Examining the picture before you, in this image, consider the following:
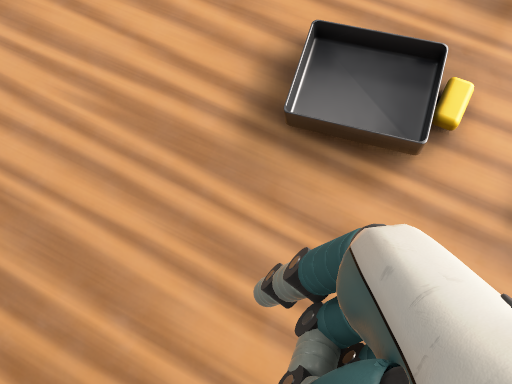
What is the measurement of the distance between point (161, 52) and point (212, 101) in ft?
0.34

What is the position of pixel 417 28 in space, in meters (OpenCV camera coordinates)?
(0.200, -0.203, 0.587)

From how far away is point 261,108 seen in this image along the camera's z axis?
0.57 meters

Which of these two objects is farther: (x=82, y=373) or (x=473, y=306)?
(x=82, y=373)

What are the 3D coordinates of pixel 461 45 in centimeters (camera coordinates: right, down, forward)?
(24.9, -17.7, 57.3)

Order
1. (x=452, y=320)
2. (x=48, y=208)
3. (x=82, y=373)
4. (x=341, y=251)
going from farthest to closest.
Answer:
(x=48, y=208), (x=82, y=373), (x=341, y=251), (x=452, y=320)

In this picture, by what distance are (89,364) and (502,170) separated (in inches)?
19.35

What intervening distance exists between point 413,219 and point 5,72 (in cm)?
55.4

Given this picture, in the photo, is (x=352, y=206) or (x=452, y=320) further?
(x=352, y=206)

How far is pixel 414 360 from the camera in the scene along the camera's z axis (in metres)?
0.09

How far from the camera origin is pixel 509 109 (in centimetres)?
54.0

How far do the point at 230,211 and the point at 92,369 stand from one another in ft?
0.73

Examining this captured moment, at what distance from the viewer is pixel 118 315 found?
51.3 cm

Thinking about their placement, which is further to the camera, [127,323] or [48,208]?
[48,208]

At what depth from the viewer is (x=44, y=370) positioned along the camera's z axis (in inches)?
19.79

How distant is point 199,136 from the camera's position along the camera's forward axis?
1.876ft

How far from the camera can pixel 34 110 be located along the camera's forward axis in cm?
61.0

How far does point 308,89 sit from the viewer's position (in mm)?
573

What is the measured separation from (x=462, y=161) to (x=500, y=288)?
0.463 ft

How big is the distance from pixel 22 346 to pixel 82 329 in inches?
2.68

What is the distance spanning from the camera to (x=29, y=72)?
630 millimetres

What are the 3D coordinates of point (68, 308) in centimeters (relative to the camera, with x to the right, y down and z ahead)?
(-20.7, 12.8, 52.1)

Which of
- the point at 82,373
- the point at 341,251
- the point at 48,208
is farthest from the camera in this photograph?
the point at 48,208
